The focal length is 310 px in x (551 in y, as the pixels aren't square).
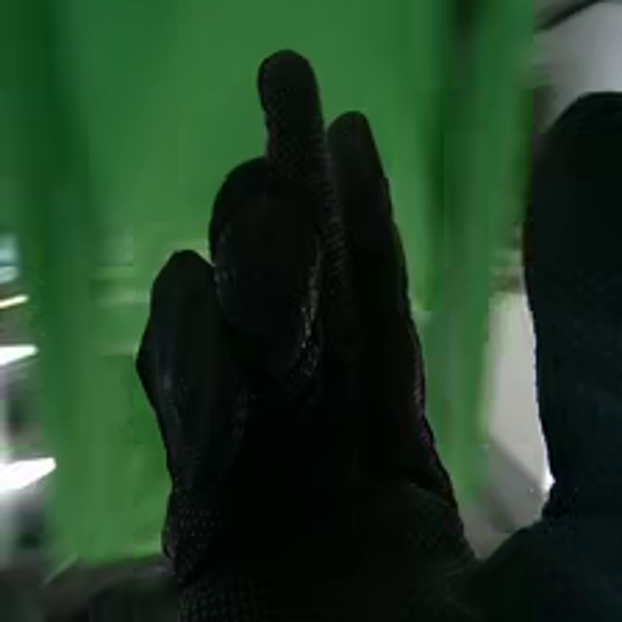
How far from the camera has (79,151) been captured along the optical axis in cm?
102.9

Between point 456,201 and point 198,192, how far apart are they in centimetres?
99.3

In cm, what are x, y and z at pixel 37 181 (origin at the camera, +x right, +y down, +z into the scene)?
(-87.7, -22.6, 98.6)

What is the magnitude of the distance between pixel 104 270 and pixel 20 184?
256 millimetres

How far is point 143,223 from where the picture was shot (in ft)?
3.55

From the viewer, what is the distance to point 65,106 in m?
1.01

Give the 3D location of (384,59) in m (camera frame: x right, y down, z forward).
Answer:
(0.267, -0.528, 1.178)

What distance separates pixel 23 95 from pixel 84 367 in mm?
511

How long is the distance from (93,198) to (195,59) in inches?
17.20

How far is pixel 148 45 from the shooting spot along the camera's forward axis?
3.252 ft

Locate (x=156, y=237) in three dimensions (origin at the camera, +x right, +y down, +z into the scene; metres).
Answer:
(-0.551, -0.141, 1.097)

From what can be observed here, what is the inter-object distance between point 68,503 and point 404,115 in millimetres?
1499

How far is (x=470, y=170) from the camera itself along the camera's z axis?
1.24 metres

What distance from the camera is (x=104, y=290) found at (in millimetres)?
1090

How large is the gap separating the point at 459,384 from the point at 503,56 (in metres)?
0.74

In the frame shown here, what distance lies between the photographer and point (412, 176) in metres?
1.26

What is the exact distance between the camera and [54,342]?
3.486ft

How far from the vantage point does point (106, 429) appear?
115.0 centimetres
